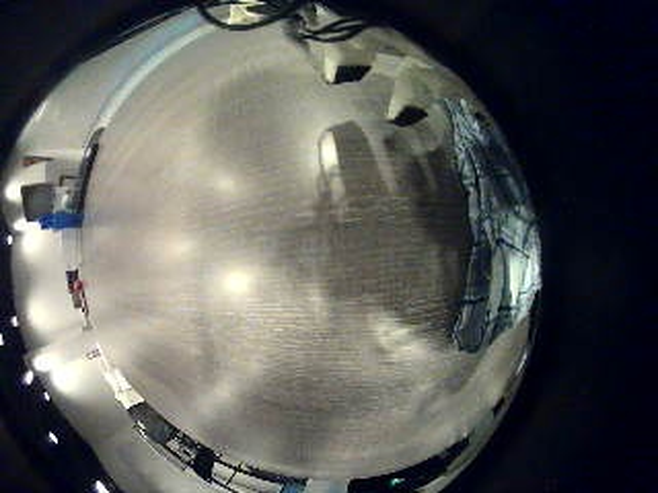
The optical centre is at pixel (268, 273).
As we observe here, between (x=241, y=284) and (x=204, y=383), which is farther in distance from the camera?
(x=204, y=383)

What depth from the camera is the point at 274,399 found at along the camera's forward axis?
93mm

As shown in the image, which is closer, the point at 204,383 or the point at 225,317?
the point at 225,317

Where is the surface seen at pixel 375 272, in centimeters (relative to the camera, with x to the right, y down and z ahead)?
(4.9, -0.1, 6.2)

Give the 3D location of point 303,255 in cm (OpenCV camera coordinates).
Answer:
(1.7, -0.9, 7.3)

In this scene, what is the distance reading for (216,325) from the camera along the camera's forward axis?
0.100m

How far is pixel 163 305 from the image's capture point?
0.400 feet

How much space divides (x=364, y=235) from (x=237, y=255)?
0.067 m

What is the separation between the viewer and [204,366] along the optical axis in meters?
0.114

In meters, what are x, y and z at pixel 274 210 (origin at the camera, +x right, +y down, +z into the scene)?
(0.003, -0.032, 0.075)

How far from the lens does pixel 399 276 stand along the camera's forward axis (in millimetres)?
58

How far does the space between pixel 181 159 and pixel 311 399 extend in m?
0.202

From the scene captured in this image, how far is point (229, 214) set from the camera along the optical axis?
0.278ft

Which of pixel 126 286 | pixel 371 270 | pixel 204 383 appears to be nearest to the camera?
pixel 371 270

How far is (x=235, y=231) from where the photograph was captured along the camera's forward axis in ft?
0.278

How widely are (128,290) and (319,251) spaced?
0.724ft

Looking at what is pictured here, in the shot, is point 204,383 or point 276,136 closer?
point 276,136

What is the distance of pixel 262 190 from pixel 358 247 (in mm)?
57

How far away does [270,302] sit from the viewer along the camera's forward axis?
8.3cm

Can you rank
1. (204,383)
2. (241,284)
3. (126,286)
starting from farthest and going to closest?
(126,286), (204,383), (241,284)

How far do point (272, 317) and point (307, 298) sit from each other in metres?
0.022

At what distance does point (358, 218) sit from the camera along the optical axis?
0.061 meters
